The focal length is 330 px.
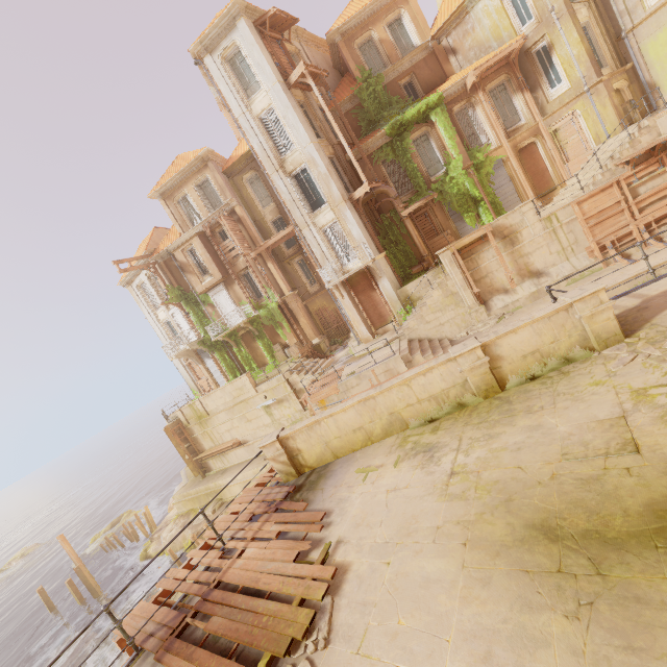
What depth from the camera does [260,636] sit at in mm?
4449

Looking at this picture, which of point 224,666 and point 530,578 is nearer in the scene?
point 530,578

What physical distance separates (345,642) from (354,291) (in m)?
18.9

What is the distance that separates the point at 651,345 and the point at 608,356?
0.63 meters

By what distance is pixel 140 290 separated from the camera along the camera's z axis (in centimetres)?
3084

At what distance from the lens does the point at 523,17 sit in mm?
19094

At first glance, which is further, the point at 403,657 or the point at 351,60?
the point at 351,60

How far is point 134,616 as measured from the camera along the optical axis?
6441 millimetres

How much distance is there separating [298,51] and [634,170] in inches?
840

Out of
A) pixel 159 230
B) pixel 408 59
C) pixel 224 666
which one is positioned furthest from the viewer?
pixel 159 230

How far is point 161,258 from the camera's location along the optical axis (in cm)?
2786

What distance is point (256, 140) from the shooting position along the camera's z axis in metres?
20.5

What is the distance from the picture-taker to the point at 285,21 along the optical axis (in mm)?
20156

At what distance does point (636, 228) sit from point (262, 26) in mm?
22770

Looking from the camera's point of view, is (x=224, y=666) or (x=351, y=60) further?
(x=351, y=60)

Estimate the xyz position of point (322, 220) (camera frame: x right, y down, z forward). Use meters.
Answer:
(-0.69, -7.14, 21.06)

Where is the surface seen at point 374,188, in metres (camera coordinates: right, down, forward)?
(2.61, -9.23, 21.17)

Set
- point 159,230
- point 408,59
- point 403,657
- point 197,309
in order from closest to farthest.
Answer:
point 403,657, point 408,59, point 197,309, point 159,230

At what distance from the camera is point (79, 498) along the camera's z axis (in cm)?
7575

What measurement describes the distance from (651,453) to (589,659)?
2476mm

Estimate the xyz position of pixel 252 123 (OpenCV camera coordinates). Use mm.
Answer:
(-4950, -12869, 20438)

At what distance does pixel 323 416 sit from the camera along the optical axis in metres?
7.95

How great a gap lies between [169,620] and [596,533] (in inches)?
263
